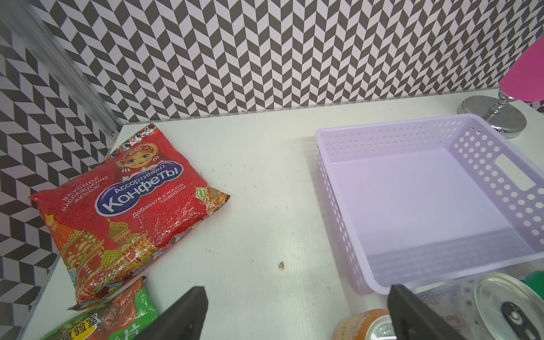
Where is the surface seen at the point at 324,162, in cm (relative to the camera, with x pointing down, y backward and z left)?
(-3.1, -30.6, -5.8)

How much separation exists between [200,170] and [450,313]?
16.47 inches

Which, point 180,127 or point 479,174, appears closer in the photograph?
point 479,174

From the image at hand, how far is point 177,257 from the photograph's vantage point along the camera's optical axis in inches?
11.66

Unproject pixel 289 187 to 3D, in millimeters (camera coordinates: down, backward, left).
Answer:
(10, -374, -3)

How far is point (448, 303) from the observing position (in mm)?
166

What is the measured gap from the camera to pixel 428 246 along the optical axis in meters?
0.31

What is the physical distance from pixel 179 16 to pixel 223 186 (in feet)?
1.04

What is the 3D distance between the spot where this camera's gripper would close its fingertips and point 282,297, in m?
0.20

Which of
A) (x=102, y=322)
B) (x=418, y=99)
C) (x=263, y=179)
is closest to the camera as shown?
(x=102, y=322)

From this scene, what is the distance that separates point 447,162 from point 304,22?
1.396 ft

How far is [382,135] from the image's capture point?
0.38m

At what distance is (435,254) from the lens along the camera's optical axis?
30.6 centimetres

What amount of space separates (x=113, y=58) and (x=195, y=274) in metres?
0.44

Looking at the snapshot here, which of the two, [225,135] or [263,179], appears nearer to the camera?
[263,179]

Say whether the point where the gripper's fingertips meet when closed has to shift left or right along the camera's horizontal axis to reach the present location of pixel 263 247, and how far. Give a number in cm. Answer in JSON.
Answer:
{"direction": "left", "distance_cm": 4.2}

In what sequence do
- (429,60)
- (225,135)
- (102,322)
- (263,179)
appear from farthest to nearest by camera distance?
(429,60) → (225,135) → (263,179) → (102,322)

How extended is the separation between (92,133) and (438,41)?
0.87m

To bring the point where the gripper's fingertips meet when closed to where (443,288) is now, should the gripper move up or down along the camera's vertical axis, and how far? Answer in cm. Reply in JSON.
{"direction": "down", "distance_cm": 4.2}

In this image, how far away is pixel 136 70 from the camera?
0.41 meters

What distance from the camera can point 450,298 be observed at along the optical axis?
164mm

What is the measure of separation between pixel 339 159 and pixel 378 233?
6.16 inches

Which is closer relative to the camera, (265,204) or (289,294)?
(289,294)

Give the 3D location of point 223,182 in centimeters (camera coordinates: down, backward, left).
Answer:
(0.0, -38.1, 13.0)

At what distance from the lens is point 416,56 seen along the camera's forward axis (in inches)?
20.24

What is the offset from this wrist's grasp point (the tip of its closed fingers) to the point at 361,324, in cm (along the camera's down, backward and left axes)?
(7.0, -7.8, -6.5)

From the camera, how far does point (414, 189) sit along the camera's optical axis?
0.38m
